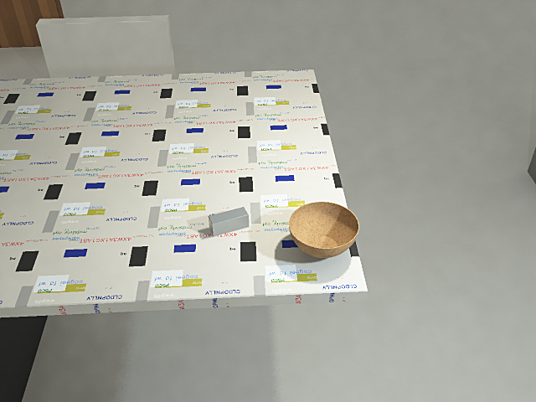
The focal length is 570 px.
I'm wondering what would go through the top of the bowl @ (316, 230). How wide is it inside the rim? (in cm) 13.1
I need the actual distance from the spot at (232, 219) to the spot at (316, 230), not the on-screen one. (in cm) 17.2
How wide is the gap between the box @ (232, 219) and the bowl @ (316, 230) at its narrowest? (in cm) 9.5
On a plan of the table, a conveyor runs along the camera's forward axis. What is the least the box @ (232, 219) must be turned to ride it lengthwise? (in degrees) 69
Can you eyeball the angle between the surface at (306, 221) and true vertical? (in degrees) 35
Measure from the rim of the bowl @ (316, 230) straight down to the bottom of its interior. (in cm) 5.9
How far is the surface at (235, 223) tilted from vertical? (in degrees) 1
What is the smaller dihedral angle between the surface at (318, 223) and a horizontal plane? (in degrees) 49
